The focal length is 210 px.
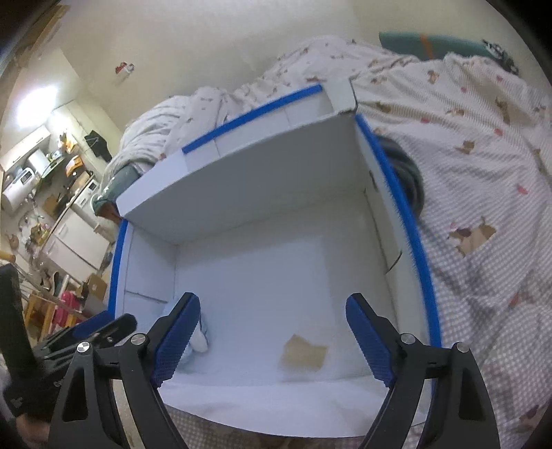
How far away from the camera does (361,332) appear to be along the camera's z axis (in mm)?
88

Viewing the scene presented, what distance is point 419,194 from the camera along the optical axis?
0.21 m

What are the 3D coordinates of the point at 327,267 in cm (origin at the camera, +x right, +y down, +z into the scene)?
(6.0, 3.2, 23.6)

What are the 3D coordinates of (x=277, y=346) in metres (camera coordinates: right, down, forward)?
(0.003, 0.123, 0.221)

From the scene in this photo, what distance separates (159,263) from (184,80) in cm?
152.9

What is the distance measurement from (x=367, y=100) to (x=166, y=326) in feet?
2.15

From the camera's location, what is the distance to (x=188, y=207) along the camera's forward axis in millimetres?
261

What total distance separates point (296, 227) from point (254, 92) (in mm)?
1005

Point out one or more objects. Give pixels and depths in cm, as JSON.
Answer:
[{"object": "box", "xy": [419, 263], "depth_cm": 9.7}]

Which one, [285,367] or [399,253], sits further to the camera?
[285,367]

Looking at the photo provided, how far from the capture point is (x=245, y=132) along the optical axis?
388 millimetres

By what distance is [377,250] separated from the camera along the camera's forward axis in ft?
0.71

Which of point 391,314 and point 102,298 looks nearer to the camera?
point 391,314

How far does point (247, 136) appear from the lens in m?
0.39

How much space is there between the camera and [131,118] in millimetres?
1226

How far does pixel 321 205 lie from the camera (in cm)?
26.8

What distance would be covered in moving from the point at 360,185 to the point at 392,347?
212 mm

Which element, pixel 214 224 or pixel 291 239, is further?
pixel 214 224
